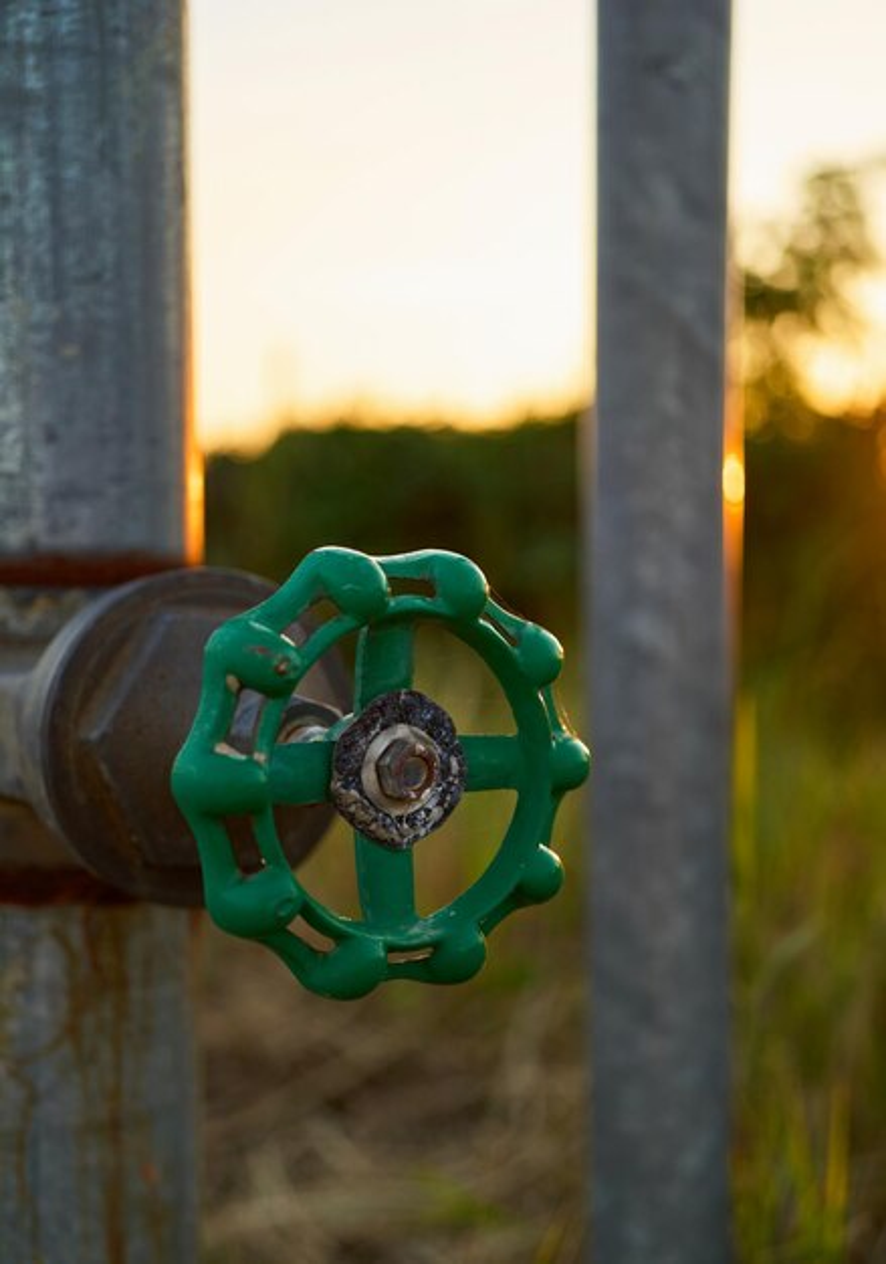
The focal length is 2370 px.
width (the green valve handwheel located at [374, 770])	69 millimeters.
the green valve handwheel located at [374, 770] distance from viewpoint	367 millimeters.
